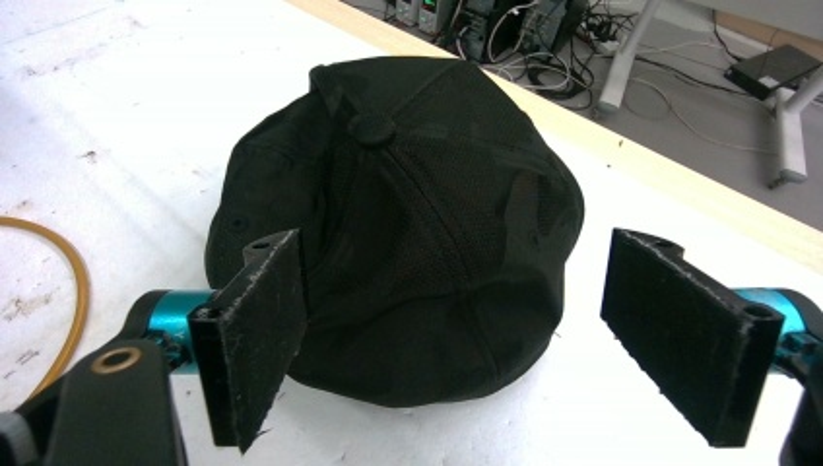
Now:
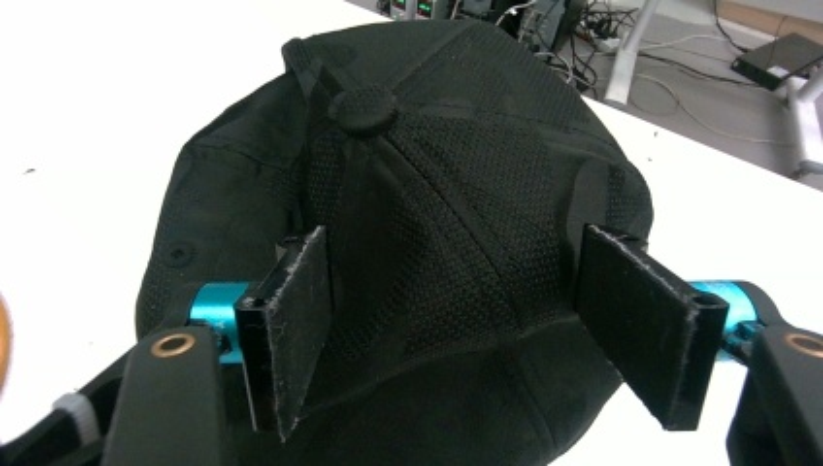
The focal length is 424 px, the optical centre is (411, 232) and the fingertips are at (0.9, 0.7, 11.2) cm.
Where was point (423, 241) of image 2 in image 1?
[407, 219]
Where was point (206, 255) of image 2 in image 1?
[256, 225]
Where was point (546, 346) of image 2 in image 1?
[495, 302]
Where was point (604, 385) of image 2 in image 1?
[538, 333]
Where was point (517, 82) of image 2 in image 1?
[481, 112]
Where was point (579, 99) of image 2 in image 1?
[528, 125]
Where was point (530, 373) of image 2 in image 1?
[482, 318]
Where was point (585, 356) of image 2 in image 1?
[523, 311]
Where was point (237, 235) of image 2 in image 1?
[277, 212]
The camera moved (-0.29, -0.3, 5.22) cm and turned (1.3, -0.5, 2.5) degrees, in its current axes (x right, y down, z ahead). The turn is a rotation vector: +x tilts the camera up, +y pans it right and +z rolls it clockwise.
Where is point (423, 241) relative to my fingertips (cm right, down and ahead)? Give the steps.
Match in image 1: (407, 219)
Lens distortion: small
Corrected for the turn = (407, 219) rotated by (-1.3, 0.5, -2.5) degrees = (410, 229)
Parallax in x = 410 - 423 = -13 px
Pixels from centre = 410 - 411 = -1 px
Depth = (focal length × move right - pixels from centre × move ahead) / parallax = (424 × (-0.29) - (-1) × 5.22) / (-13) = (-122.96 - (-5.22)) / (-13) = -117.74 / (-13) = 9.1 cm
Right of the camera = (x - centre x) × depth / focal length = (423 - 411) × 9.1 / 424 = 0.3 cm
Down from the camera = (y - centre y) × depth / focal length = (241 - 232) × 9.1 / 424 = 0.2 cm
Offset = (right, down, depth) - fingertips = (0.3, 0.2, 9.1) - (0.9, 0.7, 11.2) = (-0.6, -0.5, -2.1) cm
Would the fingertips close on that exact spot? maybe
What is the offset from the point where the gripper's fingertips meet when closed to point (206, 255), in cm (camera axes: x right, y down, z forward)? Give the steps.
Match in image 1: (256, 225)
Lens distortion: small
Corrected for the turn = (256, 225) rotated by (-1.3, 0.5, -2.5) degrees = (260, 241)
Parallax in x = 260 - 206 = 54 px
Pixels from centre = 260 - 411 = -151 px
Depth = (focal length × move right - pixels from centre × move ahead) / parallax = (424 × (-0.29) - (-151) × 5.22) / 54 = (-122.96 - (-788.22)) / 54 = 665.26 / 54 = 12.3 cm
Right of the camera = (x - centre x) × depth / focal length = (206 - 411) × 12.3 / 424 = -5.9 cm
Down from the camera = (y - centre y) × depth / focal length = (255 - 232) × 12.3 / 424 = 0.7 cm
Offset = (right, down, depth) - fingertips = (-5.9, 0.7, 12.3) - (0.9, 0.7, 11.2) = (-6.8, 0.0, 1.1) cm
Would the fingertips close on that exact spot? no
